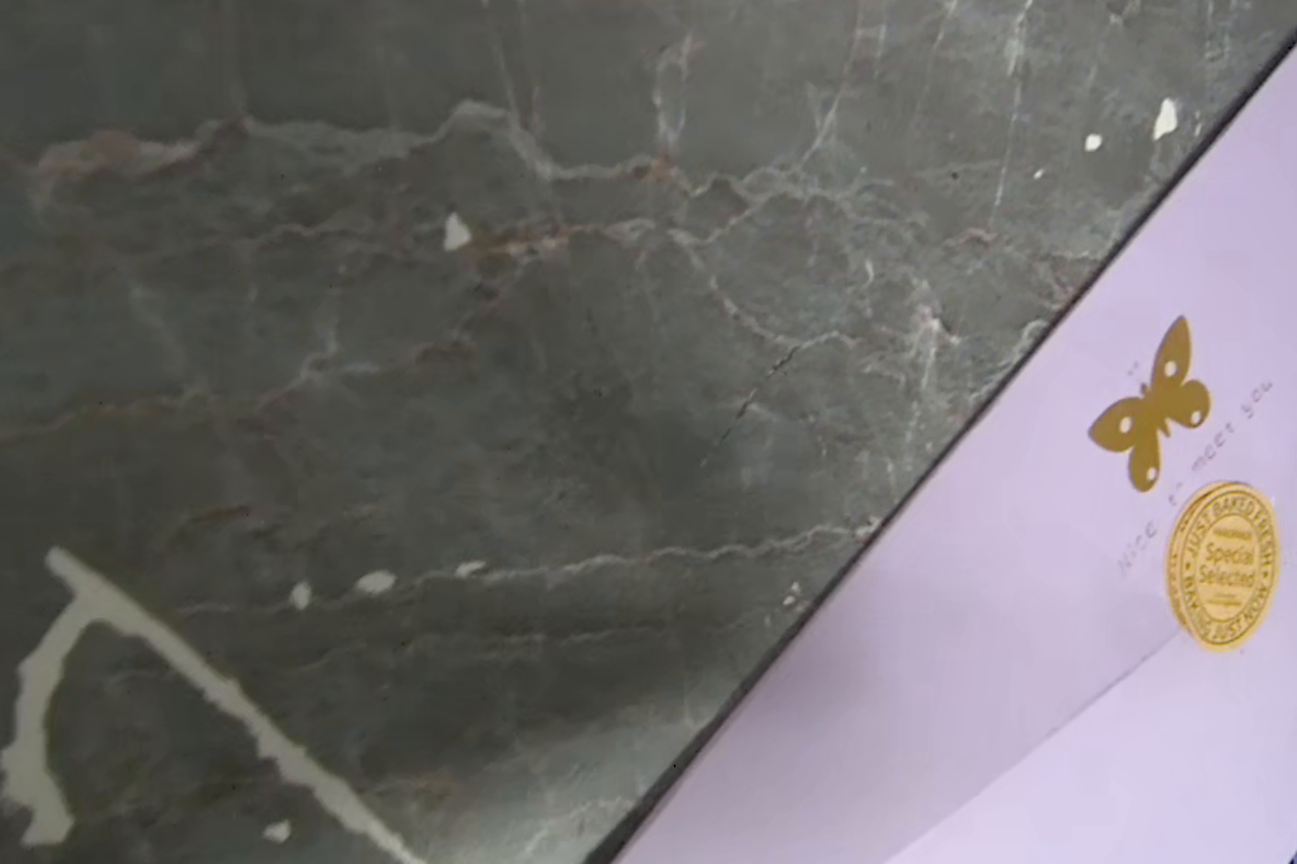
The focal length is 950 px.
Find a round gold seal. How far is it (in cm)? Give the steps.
Location: (1223, 538)
Edge pixels: (1223, 483), (1223, 647)
Span in the image = 647 − 483 = 164 px
Actual span ≈ 2.7 cm
Depth = focal length × actual span / span in the image = 950 × 2.7 / 164 = 15.6 cm
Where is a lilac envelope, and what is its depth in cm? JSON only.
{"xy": [996, 769], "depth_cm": 14.2}
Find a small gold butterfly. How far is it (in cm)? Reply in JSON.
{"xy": [1177, 402], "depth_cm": 15.2}
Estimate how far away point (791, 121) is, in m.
0.114
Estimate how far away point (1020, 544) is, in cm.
13.9
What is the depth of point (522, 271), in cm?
10.1
